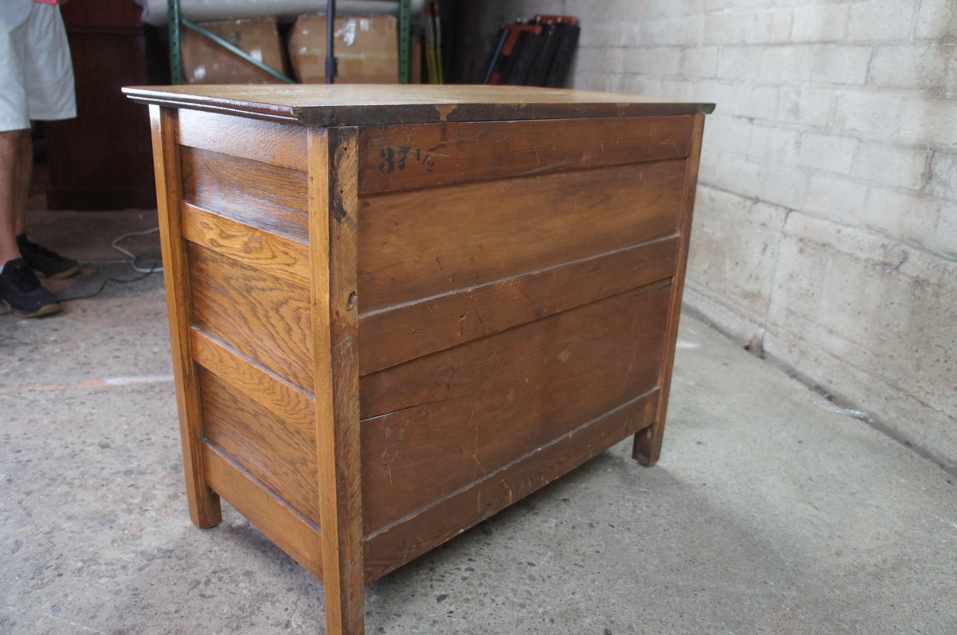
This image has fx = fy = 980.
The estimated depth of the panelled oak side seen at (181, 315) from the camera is 187.6 cm.
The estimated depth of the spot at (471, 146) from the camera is 169.0 cm.
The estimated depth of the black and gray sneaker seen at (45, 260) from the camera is 327.4 cm.
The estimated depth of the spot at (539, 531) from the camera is 205.9 cm.
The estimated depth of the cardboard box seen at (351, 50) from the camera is 362.7 cm.
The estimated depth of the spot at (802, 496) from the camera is 223.1 cm.
